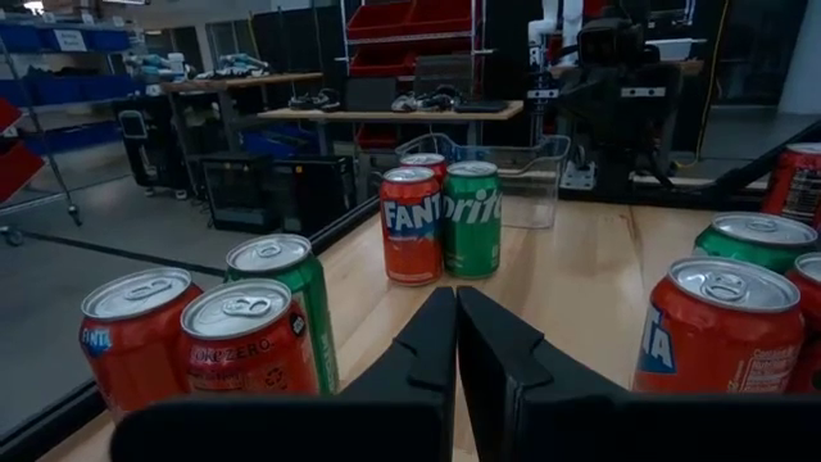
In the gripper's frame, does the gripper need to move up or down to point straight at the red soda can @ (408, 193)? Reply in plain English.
For pointing at the red soda can @ (408, 193), the required vertical shift in the end effector's frame is down.

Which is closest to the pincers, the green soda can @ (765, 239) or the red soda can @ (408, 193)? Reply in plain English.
Looks like the green soda can.

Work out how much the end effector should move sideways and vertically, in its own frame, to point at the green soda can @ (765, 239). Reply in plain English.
Go 20.5 cm to the right and 3.3 cm down.

